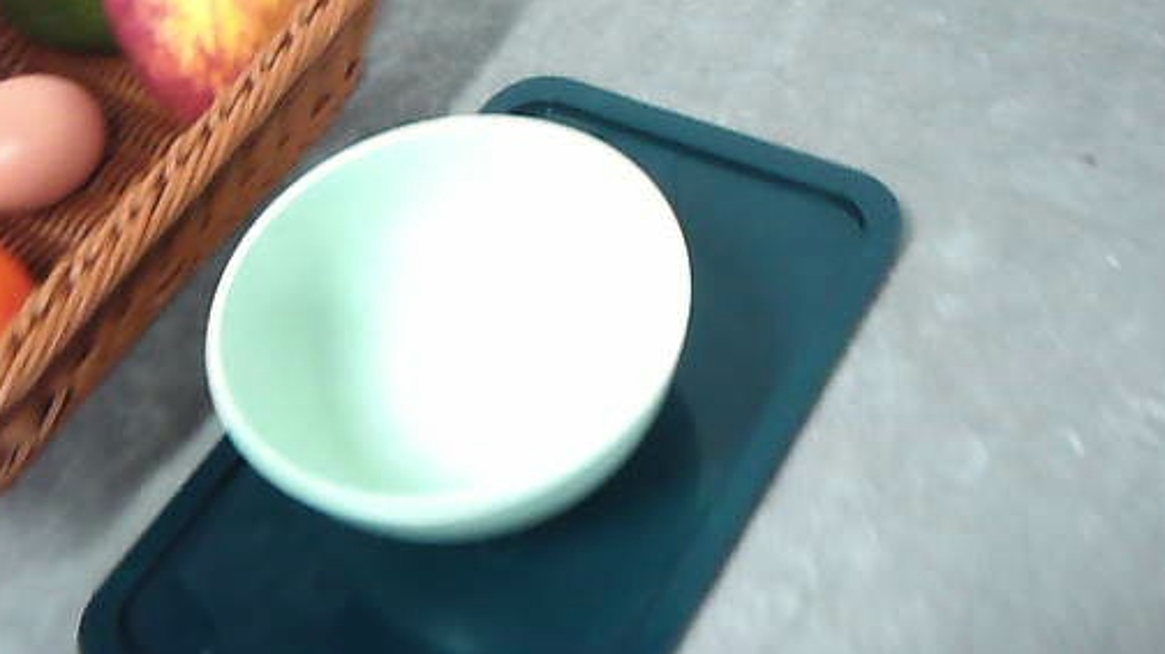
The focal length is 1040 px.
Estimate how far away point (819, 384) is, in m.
0.325
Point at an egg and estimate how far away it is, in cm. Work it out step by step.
Position in the image: (24, 142)
Edges: (21, 77), (21, 211)
Size in pixels = 211 − 77 = 134 px
True size ≈ 4.7 cm
Distance = focal length × true size / size in pixels = 1040 × 4.7 / 134 = 36.5 cm
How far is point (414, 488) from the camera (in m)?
0.318
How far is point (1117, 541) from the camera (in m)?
0.297
